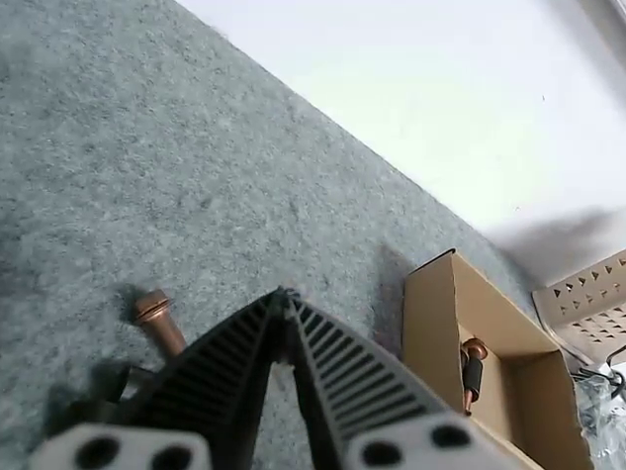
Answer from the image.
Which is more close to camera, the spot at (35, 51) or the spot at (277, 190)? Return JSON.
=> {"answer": "spot at (35, 51)"}
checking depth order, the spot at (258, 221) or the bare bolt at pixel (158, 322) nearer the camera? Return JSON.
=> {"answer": "bare bolt at pixel (158, 322)"}
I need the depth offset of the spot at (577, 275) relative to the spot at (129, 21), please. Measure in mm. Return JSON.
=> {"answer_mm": 264}
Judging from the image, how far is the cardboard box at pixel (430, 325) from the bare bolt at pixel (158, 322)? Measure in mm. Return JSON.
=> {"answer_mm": 194}
